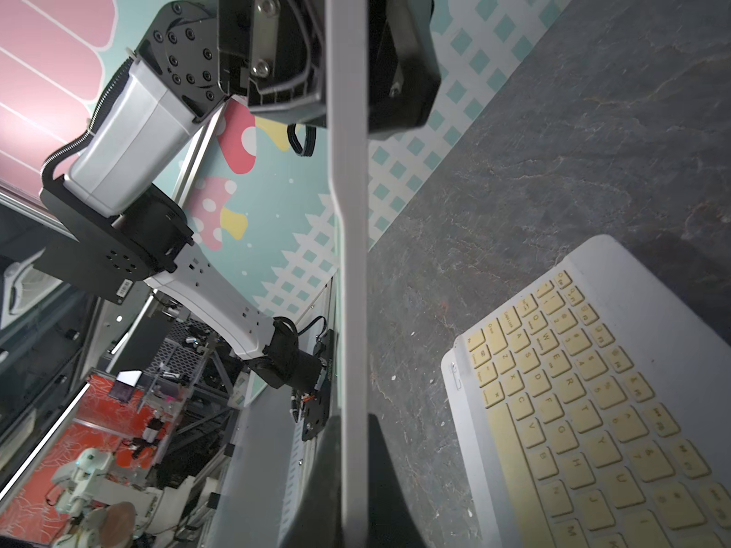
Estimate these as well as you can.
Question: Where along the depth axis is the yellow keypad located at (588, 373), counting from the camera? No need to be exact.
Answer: 198 mm.

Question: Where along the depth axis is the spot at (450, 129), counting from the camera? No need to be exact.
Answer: 643 mm.

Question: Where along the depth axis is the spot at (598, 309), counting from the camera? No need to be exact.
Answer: 209 mm.

